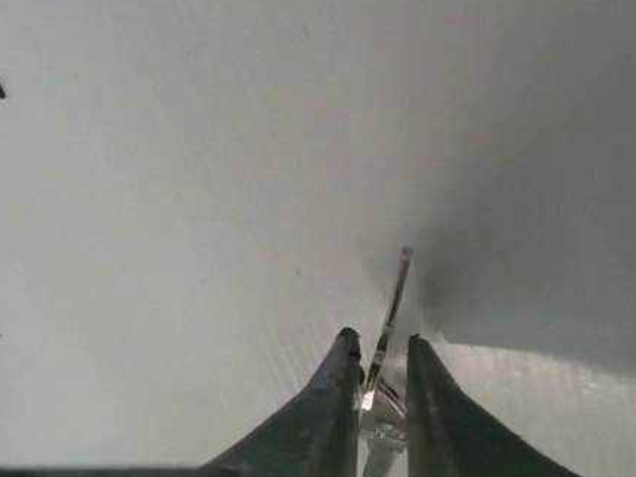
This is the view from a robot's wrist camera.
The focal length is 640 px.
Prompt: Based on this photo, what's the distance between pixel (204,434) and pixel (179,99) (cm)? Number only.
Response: 13.6

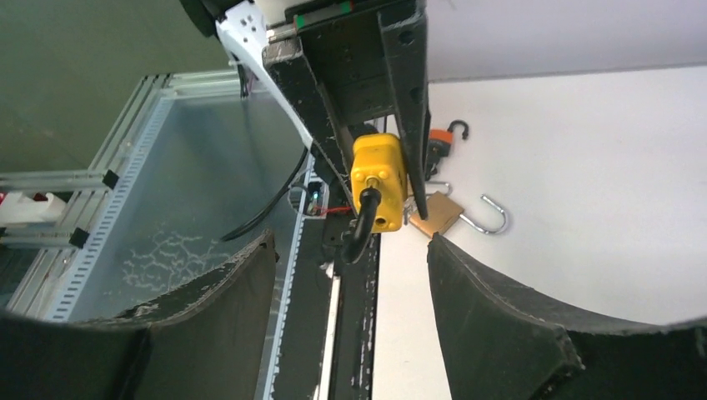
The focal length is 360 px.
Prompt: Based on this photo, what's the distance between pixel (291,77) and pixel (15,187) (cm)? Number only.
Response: 82.2

